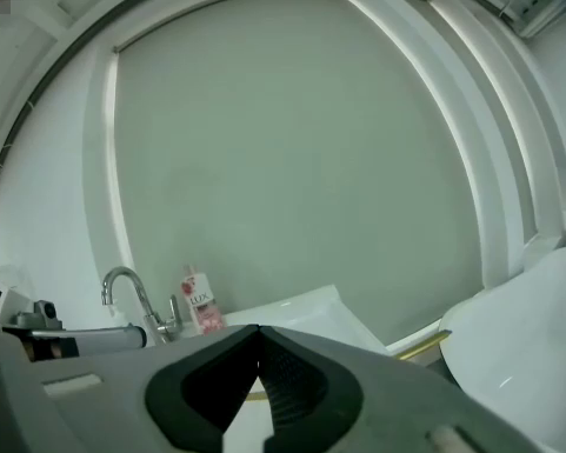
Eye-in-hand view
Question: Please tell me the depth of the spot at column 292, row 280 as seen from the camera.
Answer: 57.0cm

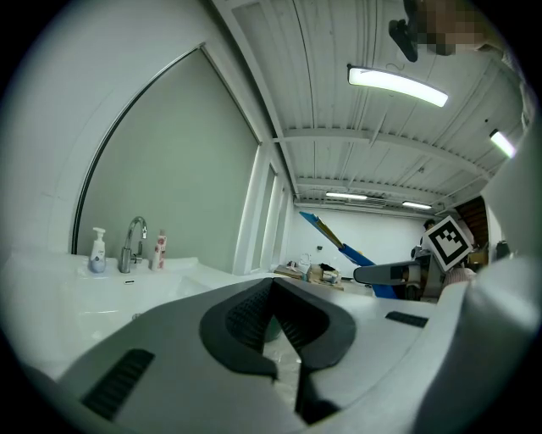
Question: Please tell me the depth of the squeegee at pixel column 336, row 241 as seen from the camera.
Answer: 17.1cm

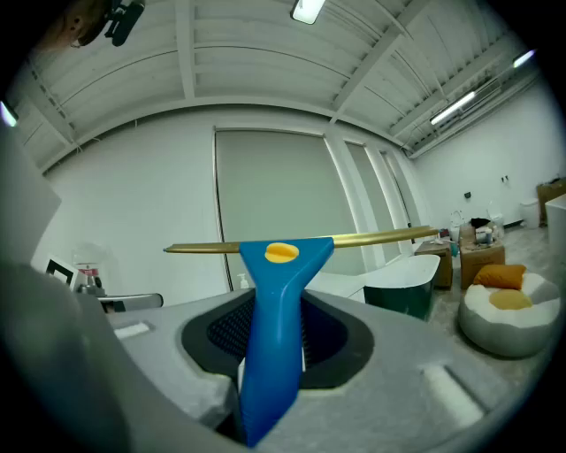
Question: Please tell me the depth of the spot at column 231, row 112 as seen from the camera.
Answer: 122.5cm

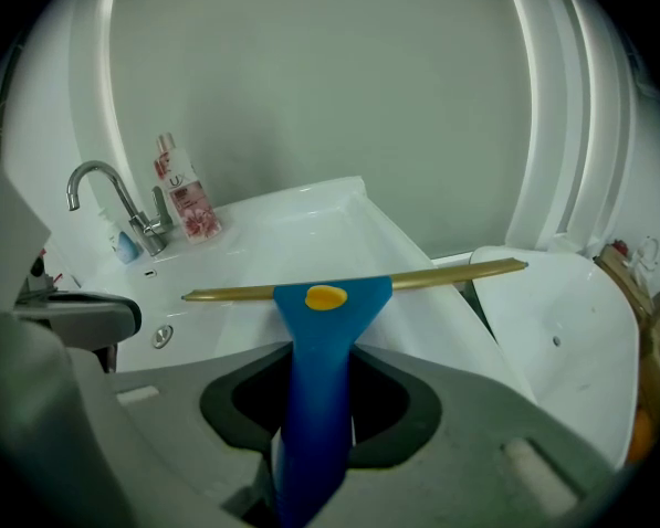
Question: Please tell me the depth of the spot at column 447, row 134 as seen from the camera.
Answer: 33.8cm

